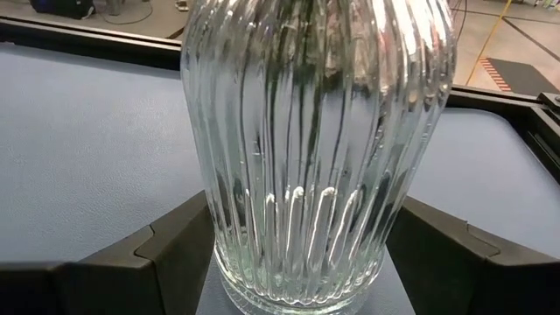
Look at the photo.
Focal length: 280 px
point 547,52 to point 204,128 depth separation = 273 centimetres
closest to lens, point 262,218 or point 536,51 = Point 262,218
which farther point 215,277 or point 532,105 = Point 532,105
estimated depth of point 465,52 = 268 centimetres
